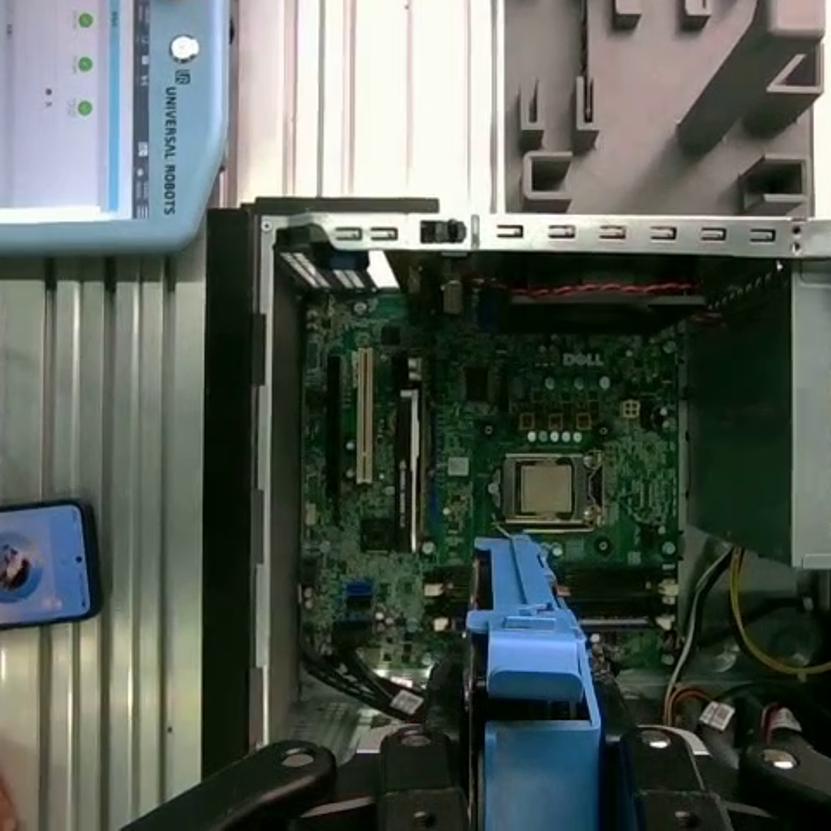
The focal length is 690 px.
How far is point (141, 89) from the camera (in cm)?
42.5
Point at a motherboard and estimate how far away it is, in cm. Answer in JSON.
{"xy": [452, 428], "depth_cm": 44.5}
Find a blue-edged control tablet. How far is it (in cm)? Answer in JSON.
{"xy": [78, 111], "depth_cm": 42.9}
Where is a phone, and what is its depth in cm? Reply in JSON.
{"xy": [9, 566], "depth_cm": 44.0}
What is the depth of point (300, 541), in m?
0.44
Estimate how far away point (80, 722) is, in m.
0.45
